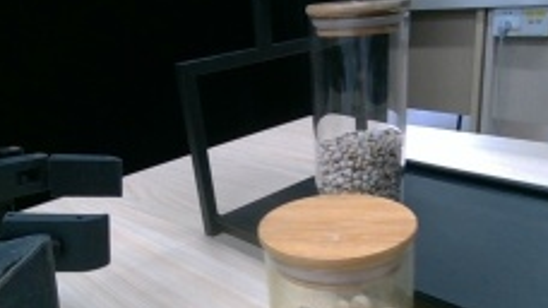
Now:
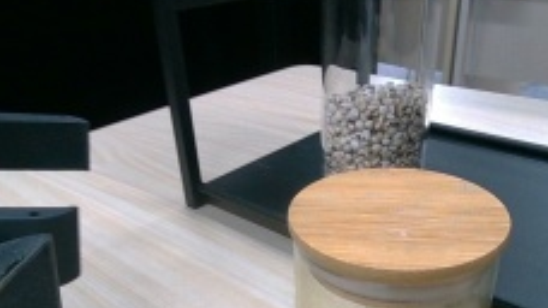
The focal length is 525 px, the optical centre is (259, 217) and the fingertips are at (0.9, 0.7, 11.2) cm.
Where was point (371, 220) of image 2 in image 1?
[316, 228]
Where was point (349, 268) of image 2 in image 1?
[293, 259]
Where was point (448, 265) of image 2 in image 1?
[359, 256]
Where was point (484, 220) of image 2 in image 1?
[396, 227]
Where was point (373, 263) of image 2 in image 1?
[309, 255]
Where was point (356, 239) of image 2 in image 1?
[302, 240]
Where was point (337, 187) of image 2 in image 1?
[300, 207]
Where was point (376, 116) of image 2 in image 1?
[355, 157]
